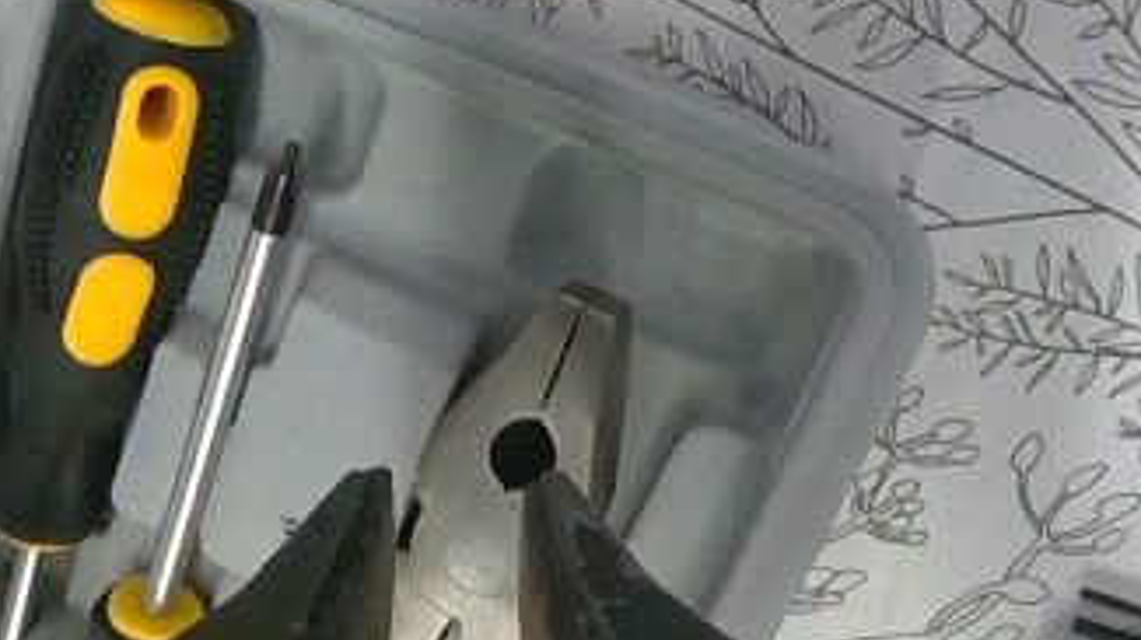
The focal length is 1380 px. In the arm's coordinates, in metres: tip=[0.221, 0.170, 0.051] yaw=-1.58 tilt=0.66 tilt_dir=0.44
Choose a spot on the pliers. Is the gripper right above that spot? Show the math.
Pliers: at (544, 410)
Going straight down, the gripper lands at: (520, 424)
Error right in the picture ≈ 0.003 m
Error up in the picture ≈ 0.002 m
Picture right, in the arm's axes = (cos(yaw), sin(yaw)) = (cos(-1.58), sin(-1.58)) = (-0.009, -1.000)
Picture up, in the arm's axes = (-sin(yaw), cos(yaw)) = (1.000, -0.009)
Move = error right × picture right + error up × picture up = 0.003 × (-0.009, -1.000) + 0.002 × (1.000, -0.009) = (0.002, -0.003) m
Goal = tip + move = (0.221, 0.170) + (0.002, -0.003) = (0.223, 0.167) m
Distance to move = √(0.002² + (-0.003)²) = 0.004 m
Lined up (within 0.02 m)? 0.004 < 0.02, so yes
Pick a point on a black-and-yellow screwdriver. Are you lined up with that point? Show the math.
Black-and-yellow screwdriver: at (148, 85)
Going straight down, the gripper lands at: (520, 424)
Error right in the picture ≈ -0.047 m
Error up in the picture ≈ 0.042 m
Picture right, in the arm's axes = (cos(yaw), sin(yaw)) = (cos(-1.58), sin(-1.58)) = (-0.009, -1.000)
Picture up, in the arm's axes = (-sin(yaw), cos(yaw)) = (1.000, -0.009)
Move = error right × picture right + error up × picture up = -0.047 × (-0.009, -1.000) + 0.042 × (1.000, -0.009) = (0.042, 0.047) m
Goal = tip + move = (0.221, 0.170) + (0.042, 0.047) = (0.263, 0.217) m
Distance to move = √(0.042² + 0.047²) = 0.063 m
Lined up (within 0.02 m)? 0.063 ≥ 0.02, so no
